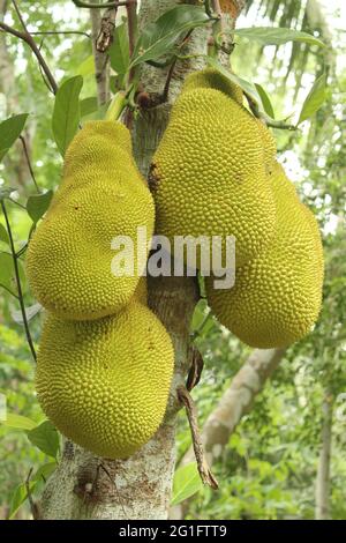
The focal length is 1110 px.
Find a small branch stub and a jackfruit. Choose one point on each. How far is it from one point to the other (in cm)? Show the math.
Small branch stub: at (196, 439), depth ≈ 239.4 cm
Jackfruit: at (91, 225), depth ≈ 229.6 cm
Offset in the image plane ≈ 50.7 cm
Depth offset = 239.4 - 229.6 = 9.8 cm
Straight-line distance = √(offset in the image plane² + depth offset²) = √(50.7² + 9.8²) = 51.6 cm
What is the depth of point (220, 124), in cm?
245.9
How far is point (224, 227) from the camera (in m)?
2.38
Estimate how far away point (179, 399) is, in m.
2.46
